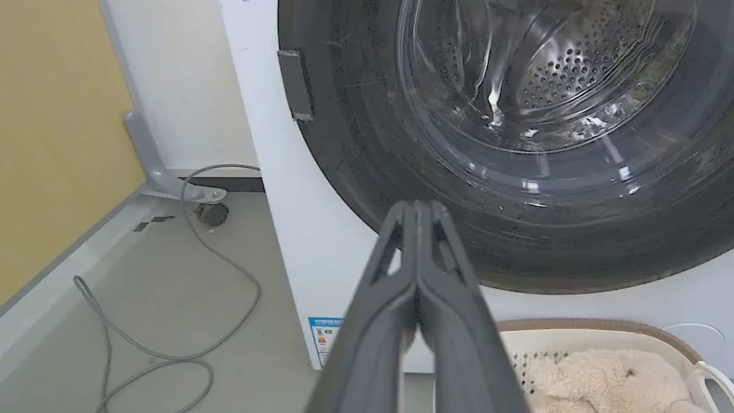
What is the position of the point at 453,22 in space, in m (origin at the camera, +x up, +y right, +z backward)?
(0.172, 0.080, -0.413)

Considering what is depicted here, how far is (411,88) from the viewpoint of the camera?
0.44 metres

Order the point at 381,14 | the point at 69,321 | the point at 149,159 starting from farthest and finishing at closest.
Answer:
the point at 149,159 > the point at 69,321 > the point at 381,14

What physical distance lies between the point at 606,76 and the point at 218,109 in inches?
35.40

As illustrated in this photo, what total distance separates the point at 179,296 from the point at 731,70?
3.068 feet

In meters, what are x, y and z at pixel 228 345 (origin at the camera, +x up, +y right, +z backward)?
(-0.233, -0.230, -0.809)

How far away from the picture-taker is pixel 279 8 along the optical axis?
380 millimetres

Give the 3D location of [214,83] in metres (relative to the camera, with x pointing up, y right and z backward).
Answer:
(0.277, -0.341, -1.064)

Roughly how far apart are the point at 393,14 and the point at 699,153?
1.041 ft

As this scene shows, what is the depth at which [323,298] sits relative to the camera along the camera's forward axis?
60.0cm

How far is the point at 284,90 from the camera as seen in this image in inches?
15.91

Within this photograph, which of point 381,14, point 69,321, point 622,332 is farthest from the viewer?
point 69,321

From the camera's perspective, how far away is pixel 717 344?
1.744ft

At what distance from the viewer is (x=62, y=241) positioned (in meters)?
0.96

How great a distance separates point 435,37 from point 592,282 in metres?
0.30

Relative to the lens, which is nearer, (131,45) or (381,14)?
(381,14)

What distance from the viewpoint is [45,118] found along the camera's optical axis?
89.1 cm

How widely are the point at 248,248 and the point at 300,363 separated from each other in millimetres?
350

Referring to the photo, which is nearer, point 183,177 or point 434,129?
point 434,129

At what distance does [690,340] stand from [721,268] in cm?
12.4

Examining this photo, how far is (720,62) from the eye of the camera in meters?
0.37

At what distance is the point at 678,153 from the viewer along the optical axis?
409 mm

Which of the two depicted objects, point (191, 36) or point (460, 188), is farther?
point (191, 36)
